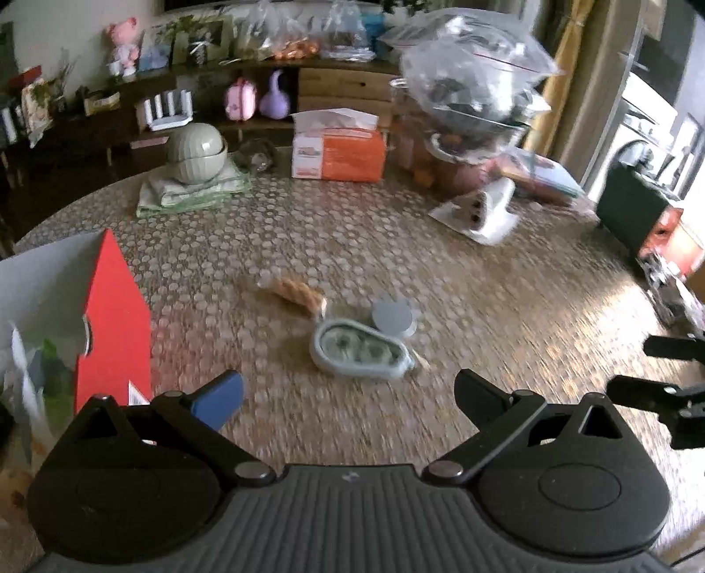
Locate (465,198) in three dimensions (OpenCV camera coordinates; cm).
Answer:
(15.6, -12.6, 41.0)

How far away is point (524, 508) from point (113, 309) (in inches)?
9.69

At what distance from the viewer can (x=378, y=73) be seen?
1.299 m

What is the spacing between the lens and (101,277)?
6.94 inches

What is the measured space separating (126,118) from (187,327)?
1692mm

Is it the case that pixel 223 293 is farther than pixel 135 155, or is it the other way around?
pixel 135 155

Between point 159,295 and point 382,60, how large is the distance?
5.565 ft

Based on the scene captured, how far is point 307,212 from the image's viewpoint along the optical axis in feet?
1.347

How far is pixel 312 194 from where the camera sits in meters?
0.441

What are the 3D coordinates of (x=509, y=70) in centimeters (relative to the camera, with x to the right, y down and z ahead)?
(20.9, -29.0, 31.9)

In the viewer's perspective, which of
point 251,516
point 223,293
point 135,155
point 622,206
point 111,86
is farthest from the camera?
point 135,155

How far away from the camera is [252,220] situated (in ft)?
1.283

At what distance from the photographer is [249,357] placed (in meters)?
0.267

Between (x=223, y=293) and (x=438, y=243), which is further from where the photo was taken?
(x=438, y=243)

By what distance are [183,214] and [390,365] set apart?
324mm

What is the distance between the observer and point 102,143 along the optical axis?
4.292 ft

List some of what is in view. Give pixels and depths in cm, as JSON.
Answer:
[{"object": "red box", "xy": [115, 308], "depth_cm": 19.2}, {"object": "grey case", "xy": [359, 347], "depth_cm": 27.0}]

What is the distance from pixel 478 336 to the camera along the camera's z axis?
0.307 meters
